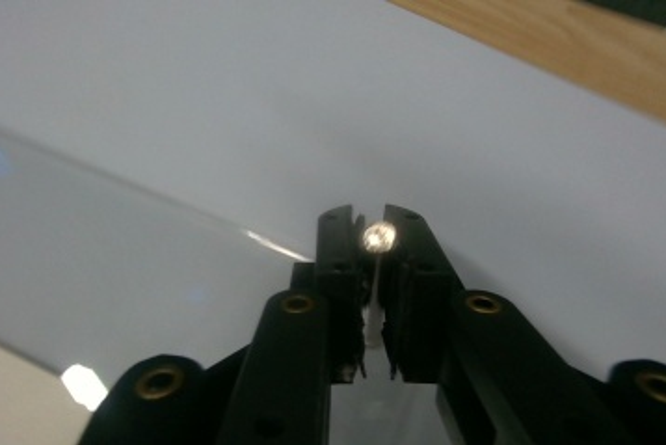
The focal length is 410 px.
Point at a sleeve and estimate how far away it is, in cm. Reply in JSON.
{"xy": [73, 252], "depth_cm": 15.1}
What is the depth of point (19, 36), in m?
0.221
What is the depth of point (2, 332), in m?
0.138
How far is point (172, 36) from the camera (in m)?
0.210
